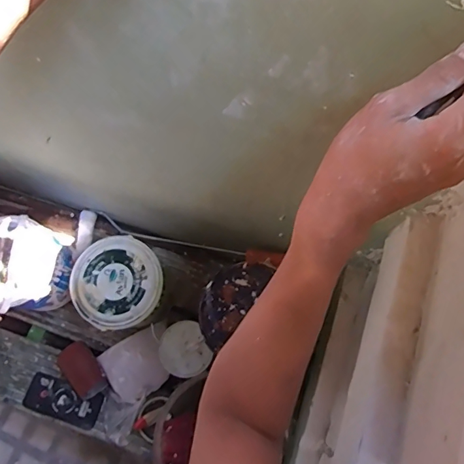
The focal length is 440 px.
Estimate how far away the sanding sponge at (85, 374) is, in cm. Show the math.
Edges: (66, 347), (98, 392)
True size ≈ 12.2 cm
Size in pixels = sqrt((98 - 66)^2 + (392 - 347)^2) = 55 px
Distance = focal length * true size / size in pixels = 440 * 12.2 / 55 = 97.6 cm
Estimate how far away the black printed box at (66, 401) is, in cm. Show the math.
Edges: (28, 387), (99, 413)
True size ≈ 16.3 cm
Size in pixels = sqrt((99 - 28)^2 + (413 - 387)^2) = 76 px
Distance = focal length * true size / size in pixels = 440 * 16.3 / 76 = 94.4 cm
